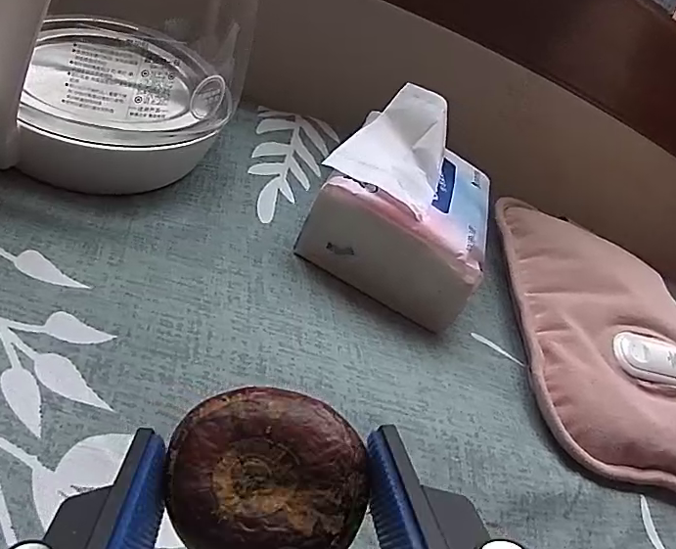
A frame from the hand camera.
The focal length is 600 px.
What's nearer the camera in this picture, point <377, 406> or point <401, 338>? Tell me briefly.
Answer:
It's point <377, 406>.
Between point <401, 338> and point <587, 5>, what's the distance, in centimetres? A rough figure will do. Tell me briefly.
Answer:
I get 35 centimeters.
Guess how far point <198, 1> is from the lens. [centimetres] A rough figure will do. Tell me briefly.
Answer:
Close to 27 centimeters.
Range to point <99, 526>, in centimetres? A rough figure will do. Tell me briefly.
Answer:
Maybe 8 centimeters.
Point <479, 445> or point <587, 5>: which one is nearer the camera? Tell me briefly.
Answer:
Going with point <479, 445>.
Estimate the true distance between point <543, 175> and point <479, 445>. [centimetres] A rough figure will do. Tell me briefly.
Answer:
It comes to 35 centimeters.
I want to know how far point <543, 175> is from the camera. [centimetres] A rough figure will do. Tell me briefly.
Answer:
Estimated at 53 centimeters.
